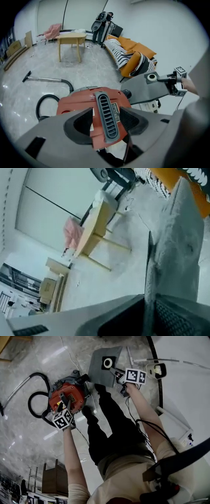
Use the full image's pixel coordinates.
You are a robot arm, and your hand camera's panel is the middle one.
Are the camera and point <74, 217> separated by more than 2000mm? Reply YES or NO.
YES

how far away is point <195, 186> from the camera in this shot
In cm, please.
27.2cm

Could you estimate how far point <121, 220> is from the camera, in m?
1.859m

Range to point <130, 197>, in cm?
197.0cm

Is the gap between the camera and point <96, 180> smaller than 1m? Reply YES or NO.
NO

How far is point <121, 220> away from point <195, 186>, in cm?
161.3cm

